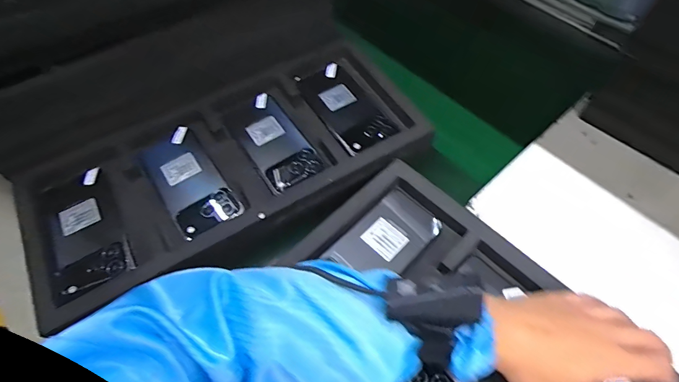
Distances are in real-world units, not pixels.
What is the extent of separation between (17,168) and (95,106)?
0.431 feet

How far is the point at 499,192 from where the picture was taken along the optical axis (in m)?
0.51

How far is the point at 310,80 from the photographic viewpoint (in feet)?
1.99

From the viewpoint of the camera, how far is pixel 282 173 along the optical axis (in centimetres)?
50.3

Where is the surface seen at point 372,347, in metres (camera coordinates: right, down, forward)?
(0.025, 0.119, 0.302)

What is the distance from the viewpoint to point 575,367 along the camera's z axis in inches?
12.29

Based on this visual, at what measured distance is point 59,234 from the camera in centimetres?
49.1

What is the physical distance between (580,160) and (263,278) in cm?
45.2

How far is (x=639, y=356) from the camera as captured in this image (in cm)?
32.0

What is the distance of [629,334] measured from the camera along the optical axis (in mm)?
333

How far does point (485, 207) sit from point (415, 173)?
10.5 cm

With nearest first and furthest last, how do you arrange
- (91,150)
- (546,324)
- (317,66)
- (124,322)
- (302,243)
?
(124,322), (546,324), (302,243), (91,150), (317,66)

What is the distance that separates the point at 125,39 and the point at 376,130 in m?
0.39

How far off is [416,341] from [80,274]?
0.37 m

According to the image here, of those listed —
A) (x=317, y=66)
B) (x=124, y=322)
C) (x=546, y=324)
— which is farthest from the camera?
(x=317, y=66)

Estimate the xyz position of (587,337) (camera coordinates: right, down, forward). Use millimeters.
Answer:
(206, 122, 329)

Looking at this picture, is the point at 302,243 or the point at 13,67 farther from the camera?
the point at 13,67

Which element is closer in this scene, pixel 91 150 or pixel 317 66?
pixel 91 150

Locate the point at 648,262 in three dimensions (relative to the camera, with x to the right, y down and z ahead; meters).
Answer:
(0.379, 0.088, 0.486)

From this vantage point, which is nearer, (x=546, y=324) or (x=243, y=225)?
(x=546, y=324)

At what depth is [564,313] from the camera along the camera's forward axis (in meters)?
0.35

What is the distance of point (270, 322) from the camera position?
29.1 cm

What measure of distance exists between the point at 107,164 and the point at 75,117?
7.7cm
